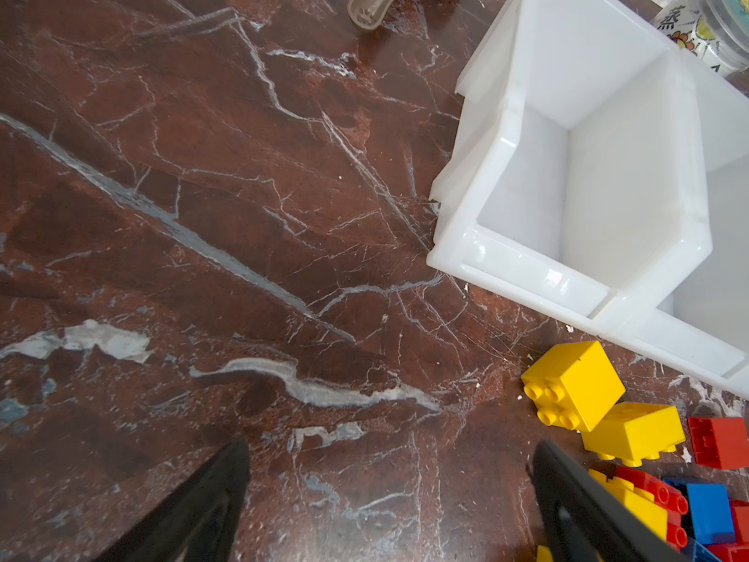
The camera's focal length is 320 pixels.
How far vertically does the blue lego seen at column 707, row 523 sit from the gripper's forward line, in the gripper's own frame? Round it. Estimate: 14 cm down.
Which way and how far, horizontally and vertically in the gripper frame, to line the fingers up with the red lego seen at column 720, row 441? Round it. To line the gripper up with the red lego seen at column 720, row 441 in its own frame, it should move 24 cm to the right and 11 cm down.
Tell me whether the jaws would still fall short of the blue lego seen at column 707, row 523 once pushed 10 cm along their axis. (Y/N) N
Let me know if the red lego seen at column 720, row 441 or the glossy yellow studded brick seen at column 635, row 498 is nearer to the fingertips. The answer is the glossy yellow studded brick.
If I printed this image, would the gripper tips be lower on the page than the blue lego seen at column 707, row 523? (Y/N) N.
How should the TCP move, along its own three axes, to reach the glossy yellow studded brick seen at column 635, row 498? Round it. Go 14 cm to the right, 9 cm down and 4 cm forward.
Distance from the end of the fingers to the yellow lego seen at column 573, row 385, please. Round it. That's about 13 cm.
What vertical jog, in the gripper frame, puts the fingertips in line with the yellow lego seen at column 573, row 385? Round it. The gripper's vertical error to the yellow lego seen at column 573, row 385, expressed in its own frame, is 4 cm down.
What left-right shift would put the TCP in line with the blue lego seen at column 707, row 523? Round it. Close to 21 cm to the right.
